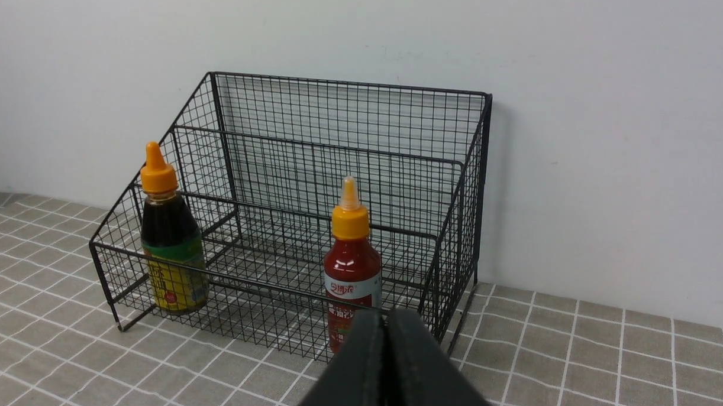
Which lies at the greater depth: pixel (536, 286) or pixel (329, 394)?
pixel (536, 286)
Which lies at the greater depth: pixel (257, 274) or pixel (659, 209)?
pixel (257, 274)
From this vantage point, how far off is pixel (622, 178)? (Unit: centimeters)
55.0
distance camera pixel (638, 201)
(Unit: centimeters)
55.4
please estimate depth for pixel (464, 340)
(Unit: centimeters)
58.2
